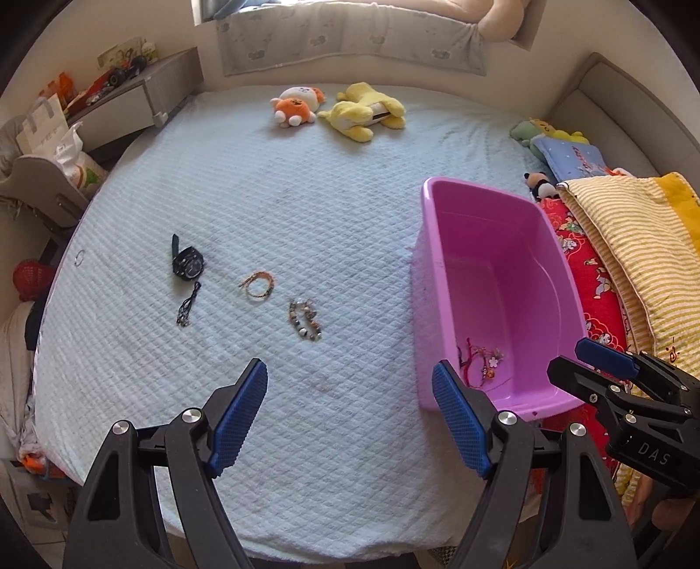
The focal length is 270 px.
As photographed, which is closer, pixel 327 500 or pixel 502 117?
pixel 327 500

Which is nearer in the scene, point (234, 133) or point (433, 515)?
point (433, 515)

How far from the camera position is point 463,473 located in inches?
13.77

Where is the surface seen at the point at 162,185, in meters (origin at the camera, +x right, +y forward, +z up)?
(-0.529, 0.576, 0.302)

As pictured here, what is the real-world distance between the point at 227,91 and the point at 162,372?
1143 millimetres

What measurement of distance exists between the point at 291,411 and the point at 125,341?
37.6cm

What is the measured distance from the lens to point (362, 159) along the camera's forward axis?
0.648m

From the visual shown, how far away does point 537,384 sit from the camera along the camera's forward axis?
1.175ft

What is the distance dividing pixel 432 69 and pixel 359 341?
1.180 meters

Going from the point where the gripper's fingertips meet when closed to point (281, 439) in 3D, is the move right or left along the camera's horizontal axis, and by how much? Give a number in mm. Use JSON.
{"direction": "left", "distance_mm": 108}

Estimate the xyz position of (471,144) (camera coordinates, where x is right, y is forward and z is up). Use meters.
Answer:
(0.415, 0.752, 0.510)

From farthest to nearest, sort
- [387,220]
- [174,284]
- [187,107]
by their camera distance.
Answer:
[187,107]
[387,220]
[174,284]

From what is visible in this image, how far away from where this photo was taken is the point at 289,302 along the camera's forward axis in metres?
0.464

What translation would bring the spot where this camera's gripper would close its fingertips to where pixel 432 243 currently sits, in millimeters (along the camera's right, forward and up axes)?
(102, 188, 96)

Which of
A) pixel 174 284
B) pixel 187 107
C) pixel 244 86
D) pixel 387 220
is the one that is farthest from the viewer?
pixel 244 86

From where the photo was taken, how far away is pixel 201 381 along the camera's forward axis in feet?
1.272

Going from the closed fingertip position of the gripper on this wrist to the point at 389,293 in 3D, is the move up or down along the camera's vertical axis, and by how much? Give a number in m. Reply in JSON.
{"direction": "up", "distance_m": 0.035}

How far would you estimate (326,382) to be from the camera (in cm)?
40.9

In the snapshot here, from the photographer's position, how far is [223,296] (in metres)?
0.460

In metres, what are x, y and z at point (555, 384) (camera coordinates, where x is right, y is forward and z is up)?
(0.121, 0.118, -0.054)

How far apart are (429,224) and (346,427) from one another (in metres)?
0.322

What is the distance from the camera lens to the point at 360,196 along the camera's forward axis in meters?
0.585

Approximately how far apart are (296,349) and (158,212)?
20.23 inches

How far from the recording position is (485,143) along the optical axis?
2.523 feet

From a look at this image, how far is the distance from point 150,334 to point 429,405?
51.5 cm

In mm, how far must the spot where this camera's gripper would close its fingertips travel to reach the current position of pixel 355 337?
319

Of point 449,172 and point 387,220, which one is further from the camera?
point 449,172
